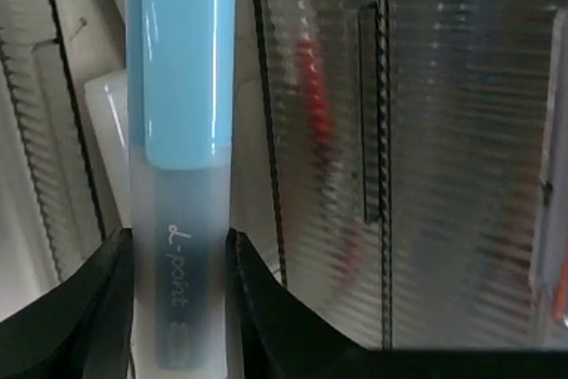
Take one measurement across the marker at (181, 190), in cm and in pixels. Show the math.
Real size ≈ 2.3 cm
Endpoints: (130, 190), (228, 190)
Size in the image = 228 - 130 = 98 px
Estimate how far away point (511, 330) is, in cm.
16.3
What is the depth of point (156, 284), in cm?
14.2
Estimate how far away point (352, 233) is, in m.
0.200
